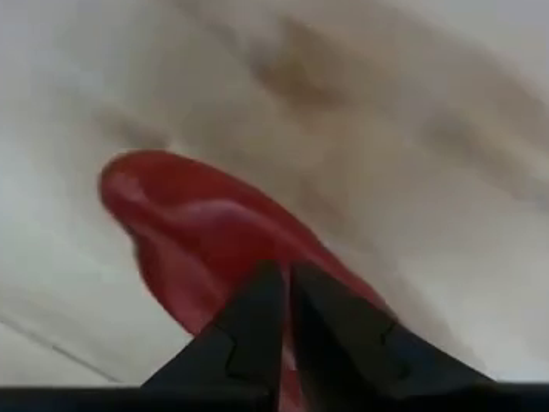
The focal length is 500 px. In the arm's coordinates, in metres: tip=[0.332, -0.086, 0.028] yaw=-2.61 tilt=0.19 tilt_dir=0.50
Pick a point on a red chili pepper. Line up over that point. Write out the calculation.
Red chili pepper: pixel (204, 224)
Where the gripper would land: (305, 233)
Offset right in the picture ≈ -0.026 m
Offset up in the picture ≈ 0.004 m
Picture right, in the arm's axes = (cos(yaw), sin(yaw)) = (cos(-2.61), sin(-2.61)) = (-0.862, -0.507)
Picture up, in the arm's axes = (-sin(yaw), cos(yaw)) = (0.507, -0.862)
Move = offset right * picture right + offset up * picture up = -0.026 * (-0.862, -0.507) + 0.004 * (0.507, -0.862) = (0.024, 0.010) m
New position = tip + move = (0.332, -0.086) + (0.024, 0.010) = (0.356, -0.076) m
Distance to move = sqrt(0.024^2 + 0.010^2) = 0.026 m
Lined up before the move (within 0.02 m)? 0.026 >= 0.02, so no
